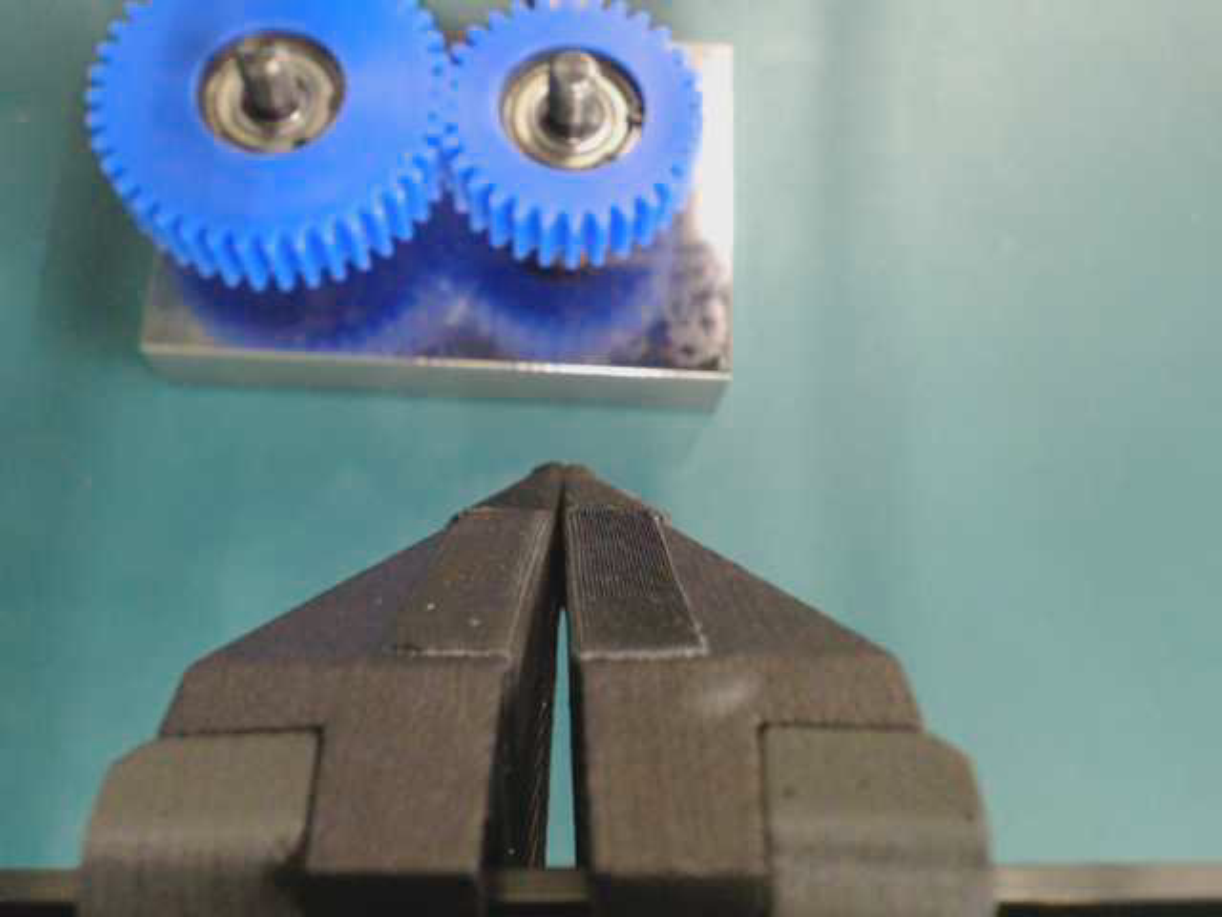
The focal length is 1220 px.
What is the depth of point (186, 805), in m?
0.093
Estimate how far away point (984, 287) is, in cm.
32.9
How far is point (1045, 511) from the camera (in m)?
0.311
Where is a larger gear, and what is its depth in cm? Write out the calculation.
Pixel: (287, 214)
Endpoints: (92, 146), (438, 146)
Size in pixels = 438 − 92 = 346 px
Real size ≈ 7.4 cm
Distance = focal length × real size ÷ size in pixels = 1220 × 7.4 ÷ 346 = 26.1 cm
